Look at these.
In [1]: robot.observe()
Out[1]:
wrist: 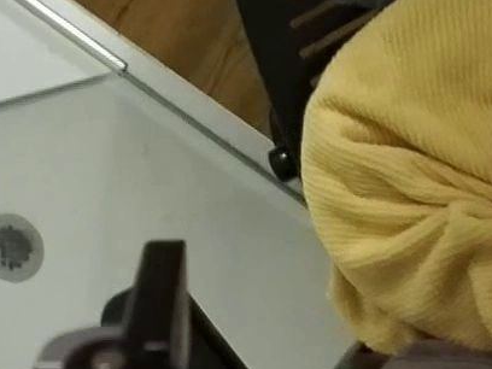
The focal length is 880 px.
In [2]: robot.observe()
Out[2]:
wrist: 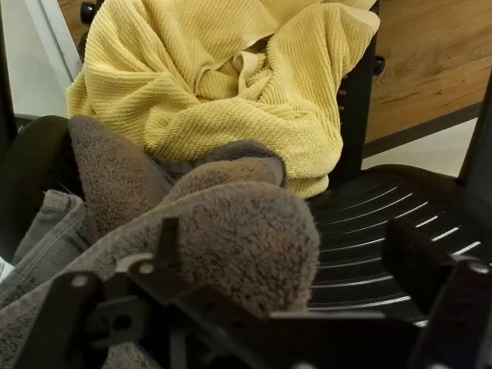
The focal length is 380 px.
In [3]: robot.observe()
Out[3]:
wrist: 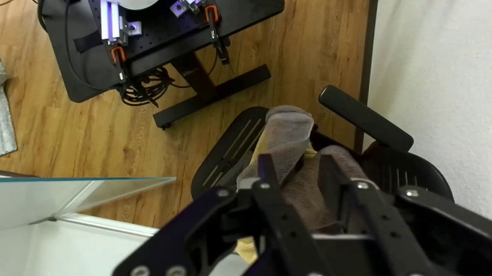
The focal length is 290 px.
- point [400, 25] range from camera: 1.139 m
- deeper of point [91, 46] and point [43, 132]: point [43, 132]
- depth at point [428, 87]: 0.805 m
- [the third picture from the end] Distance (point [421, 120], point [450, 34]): 0.070 m
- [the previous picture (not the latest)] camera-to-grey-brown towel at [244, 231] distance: 0.162 m
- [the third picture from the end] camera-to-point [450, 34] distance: 0.672 m
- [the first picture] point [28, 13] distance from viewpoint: 1.286 m
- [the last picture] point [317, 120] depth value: 1.435 m
